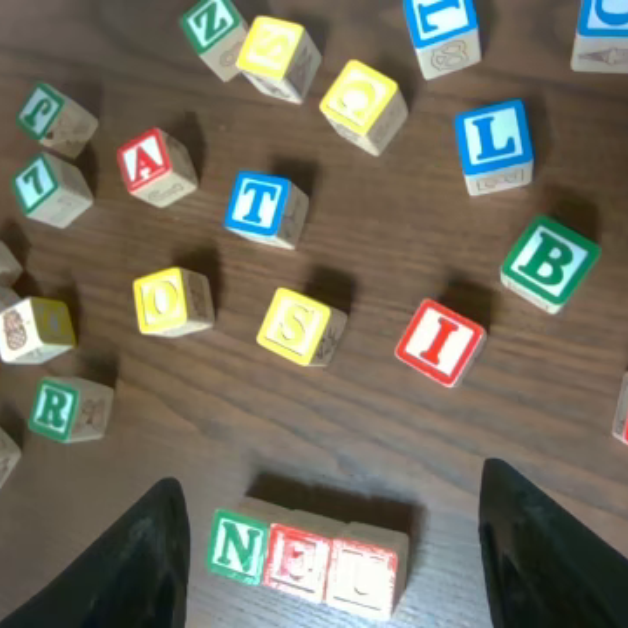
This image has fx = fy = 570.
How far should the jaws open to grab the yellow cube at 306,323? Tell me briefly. The yellow cube at 306,323 has a width of 1.5 inches.
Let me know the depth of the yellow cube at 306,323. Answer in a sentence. From the look of it, the yellow cube at 306,323 is 10.6 inches from the camera.
